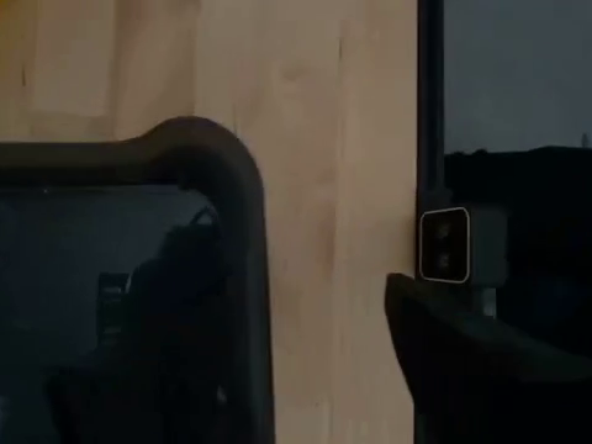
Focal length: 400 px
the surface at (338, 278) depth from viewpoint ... 261 mm.
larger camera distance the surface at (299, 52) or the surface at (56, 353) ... The surface at (299, 52).
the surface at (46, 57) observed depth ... 251 mm.
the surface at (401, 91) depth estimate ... 281 mm.
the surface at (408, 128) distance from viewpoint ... 280 mm.
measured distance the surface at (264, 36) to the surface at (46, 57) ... 143 mm.
